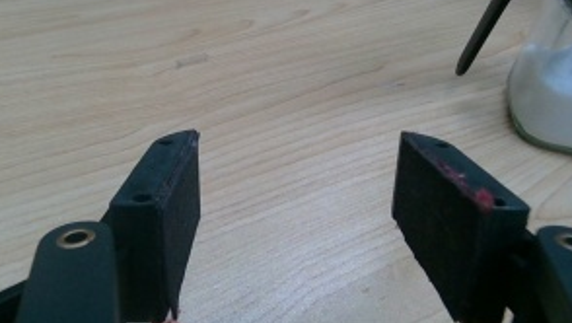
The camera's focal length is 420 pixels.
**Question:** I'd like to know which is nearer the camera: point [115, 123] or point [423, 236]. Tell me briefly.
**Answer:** Point [423, 236] sits closer.

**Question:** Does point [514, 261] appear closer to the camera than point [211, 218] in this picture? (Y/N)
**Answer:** Y

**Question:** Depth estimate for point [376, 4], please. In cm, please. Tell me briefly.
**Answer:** 34.9 centimeters from the camera.

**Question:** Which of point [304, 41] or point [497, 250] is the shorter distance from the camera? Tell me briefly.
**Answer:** Point [497, 250], it seems.

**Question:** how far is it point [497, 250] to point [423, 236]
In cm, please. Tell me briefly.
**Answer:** ~2.0 centimeters

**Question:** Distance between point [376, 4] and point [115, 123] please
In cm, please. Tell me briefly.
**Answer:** It's about 24.0 centimeters.

